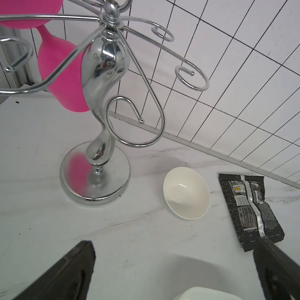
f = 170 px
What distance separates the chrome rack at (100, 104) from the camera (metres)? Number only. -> 0.240
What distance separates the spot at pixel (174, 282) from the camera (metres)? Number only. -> 0.335
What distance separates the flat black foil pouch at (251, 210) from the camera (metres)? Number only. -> 0.455
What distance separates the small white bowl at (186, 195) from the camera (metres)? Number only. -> 0.427
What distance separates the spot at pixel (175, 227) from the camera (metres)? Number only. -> 0.394
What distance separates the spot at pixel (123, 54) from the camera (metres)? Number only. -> 0.197
